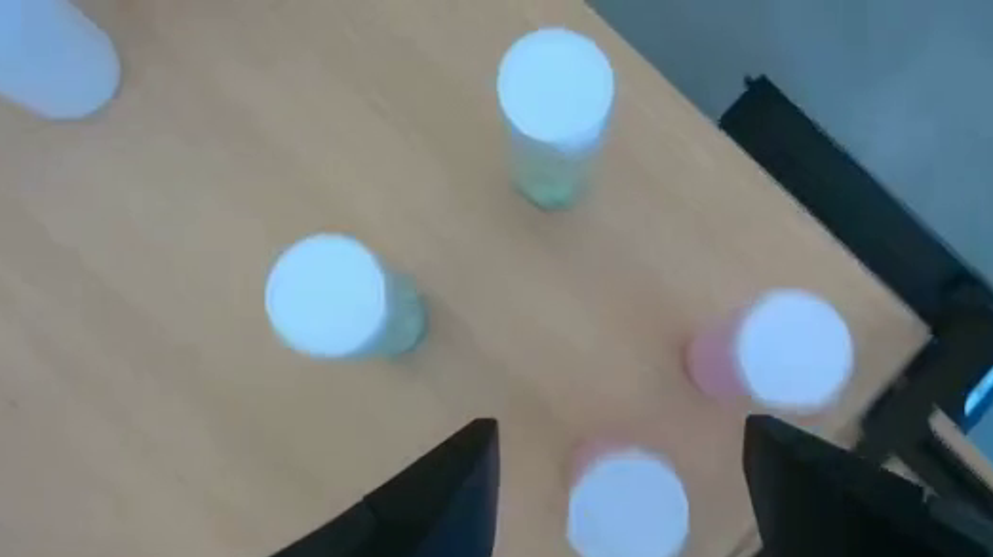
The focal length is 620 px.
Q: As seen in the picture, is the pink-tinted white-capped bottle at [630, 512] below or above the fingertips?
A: The pink-tinted white-capped bottle at [630, 512] appears below the fingertips in the picture.
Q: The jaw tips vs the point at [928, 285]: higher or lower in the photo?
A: In the photo, the jaw tips appear lower than the point at [928, 285].
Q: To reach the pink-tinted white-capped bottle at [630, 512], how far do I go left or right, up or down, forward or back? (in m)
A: I'd say 0.002 m right, 0.024 m down and 0.013 m forward.
